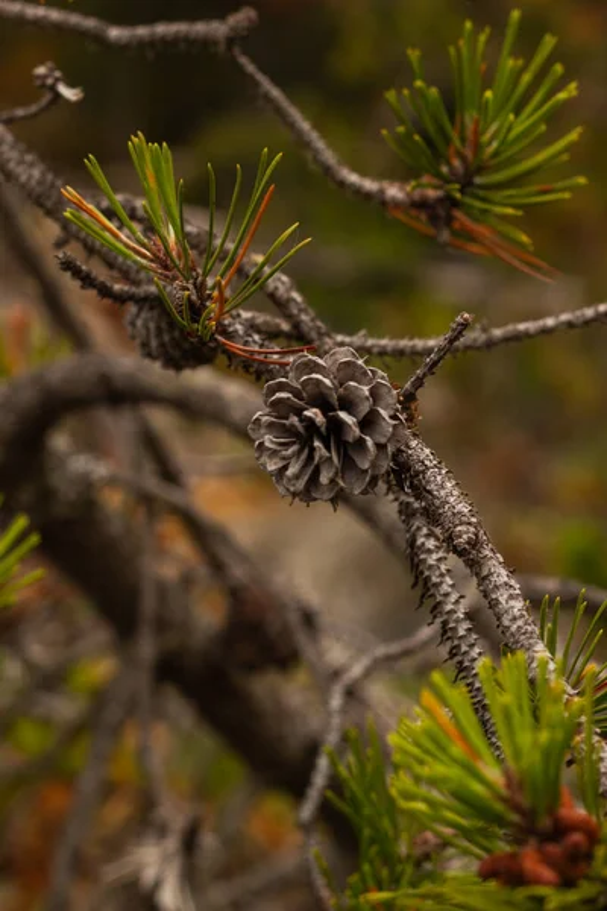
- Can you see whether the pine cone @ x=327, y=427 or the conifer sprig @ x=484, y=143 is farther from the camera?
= conifer sprig
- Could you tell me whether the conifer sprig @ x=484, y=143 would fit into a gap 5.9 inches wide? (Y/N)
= Y
